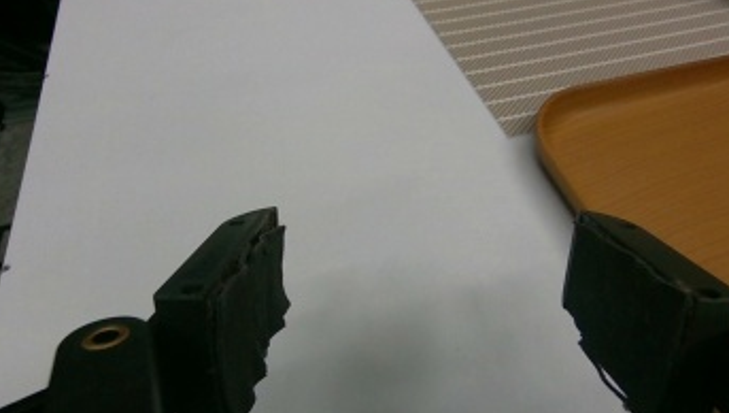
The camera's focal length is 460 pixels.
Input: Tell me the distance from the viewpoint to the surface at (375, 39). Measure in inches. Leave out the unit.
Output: 9.8
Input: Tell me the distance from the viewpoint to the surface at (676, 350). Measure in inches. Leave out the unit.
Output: 2.7
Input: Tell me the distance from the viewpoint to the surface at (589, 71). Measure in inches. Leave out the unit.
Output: 9.2
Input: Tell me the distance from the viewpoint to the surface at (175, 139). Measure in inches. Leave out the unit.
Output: 8.0
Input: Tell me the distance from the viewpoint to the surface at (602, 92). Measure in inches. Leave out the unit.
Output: 8.3
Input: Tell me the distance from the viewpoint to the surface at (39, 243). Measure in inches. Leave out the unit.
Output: 6.8
